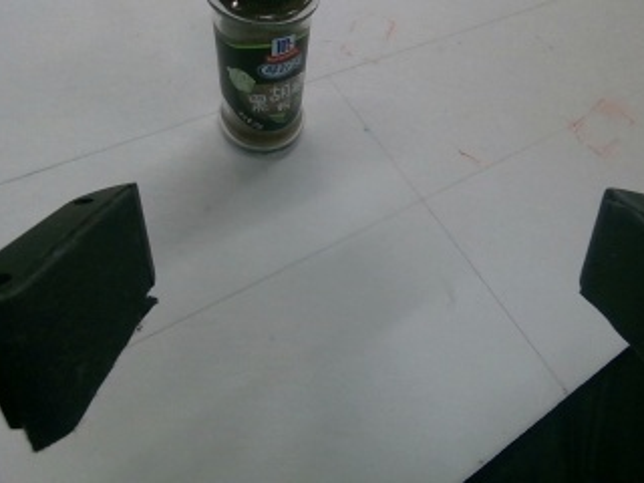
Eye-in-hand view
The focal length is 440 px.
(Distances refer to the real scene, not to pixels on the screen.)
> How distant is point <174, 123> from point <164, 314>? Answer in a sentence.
The actual distance between point <164, 314> and point <174, 123> is close to 9.9 cm.
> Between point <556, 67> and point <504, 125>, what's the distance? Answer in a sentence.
Measured point to point, point <556, 67> and point <504, 125> are 7.2 cm apart.
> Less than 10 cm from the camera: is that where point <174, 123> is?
No.
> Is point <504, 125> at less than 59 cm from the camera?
Yes.
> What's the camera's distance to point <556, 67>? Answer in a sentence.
From the viewpoint of this photo, point <556, 67> is 27.4 cm away.
